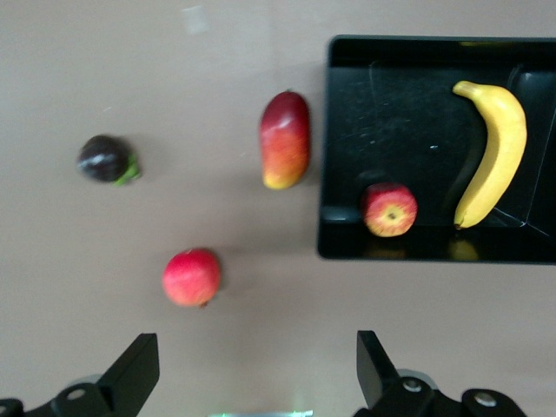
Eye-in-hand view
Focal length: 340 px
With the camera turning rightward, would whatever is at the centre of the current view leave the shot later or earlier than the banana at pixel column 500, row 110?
Earlier
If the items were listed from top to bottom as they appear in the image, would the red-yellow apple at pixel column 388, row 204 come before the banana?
No
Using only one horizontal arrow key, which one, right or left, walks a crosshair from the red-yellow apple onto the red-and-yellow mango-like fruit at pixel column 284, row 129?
Left
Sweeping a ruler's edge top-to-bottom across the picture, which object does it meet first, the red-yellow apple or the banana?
The banana
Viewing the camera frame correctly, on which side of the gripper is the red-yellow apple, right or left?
Right
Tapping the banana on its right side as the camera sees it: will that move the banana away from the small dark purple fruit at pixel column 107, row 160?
No
